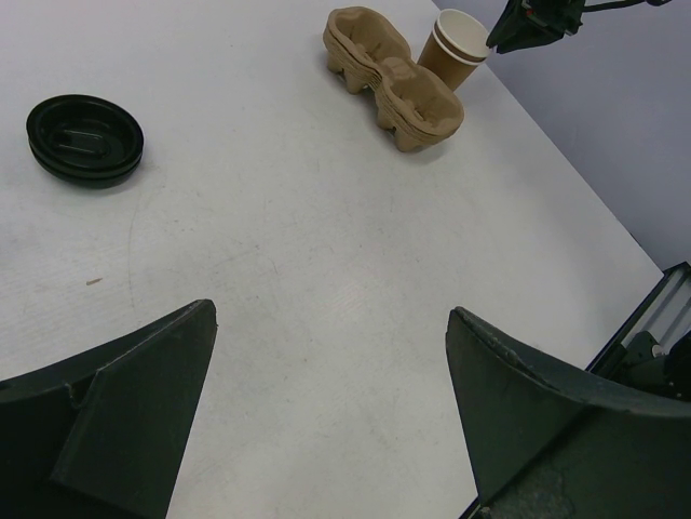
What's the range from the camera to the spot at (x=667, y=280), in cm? 67.2 cm
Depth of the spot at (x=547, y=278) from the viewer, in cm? 56.4 cm
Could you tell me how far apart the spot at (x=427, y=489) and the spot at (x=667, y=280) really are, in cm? 55.9 cm
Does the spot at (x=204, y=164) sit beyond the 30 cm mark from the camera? yes
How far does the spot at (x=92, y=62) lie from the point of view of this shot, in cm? 44.5 cm
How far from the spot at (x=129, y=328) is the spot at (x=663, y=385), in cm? 54.7 cm
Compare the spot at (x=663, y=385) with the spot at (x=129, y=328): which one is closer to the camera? the spot at (x=129, y=328)
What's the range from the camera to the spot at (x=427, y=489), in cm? 38.3 cm
